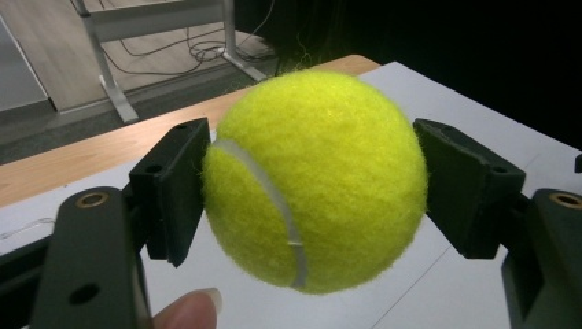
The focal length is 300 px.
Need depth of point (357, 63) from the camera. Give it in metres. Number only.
0.65
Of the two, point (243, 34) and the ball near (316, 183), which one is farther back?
point (243, 34)
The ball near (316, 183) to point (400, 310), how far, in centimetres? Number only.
23
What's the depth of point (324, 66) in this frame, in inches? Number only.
25
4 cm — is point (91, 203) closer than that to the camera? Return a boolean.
False
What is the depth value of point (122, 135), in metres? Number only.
0.42
